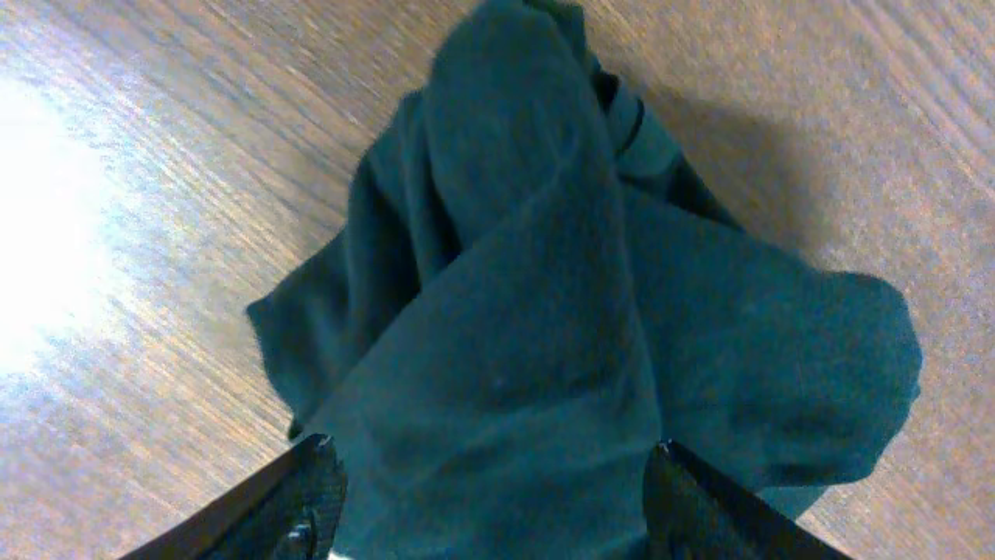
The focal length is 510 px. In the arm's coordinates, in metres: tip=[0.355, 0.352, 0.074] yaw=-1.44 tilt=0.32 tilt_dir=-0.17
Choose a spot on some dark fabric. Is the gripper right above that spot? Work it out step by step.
Dark fabric: at (540, 318)
Spot straight below the gripper: (470, 350)
Gap right in the picture ≈ 0.011 m
Gap up in the picture ≈ 0.026 m
Picture right, in the arm's axes = (cos(yaw), sin(yaw)) = (cos(-1.44), sin(-1.44)) = (0.130, -0.991)
Picture up, in the arm's axes = (-sin(yaw), cos(yaw)) = (0.991, 0.130)
Move = gap right × picture right + gap up × picture up = 0.011 × (0.130, -0.991) + 0.026 × (0.991, 0.130) = (0.027, -0.008) m
New position = tip + move = (0.355, 0.352) + (0.027, -0.008) = (0.382, 0.344) m
Length of the move = √(0.027² + (-0.008)²) = 0.028 m
Lined up (within 0.02 m)? 0.028 ≥ 0.02, so no
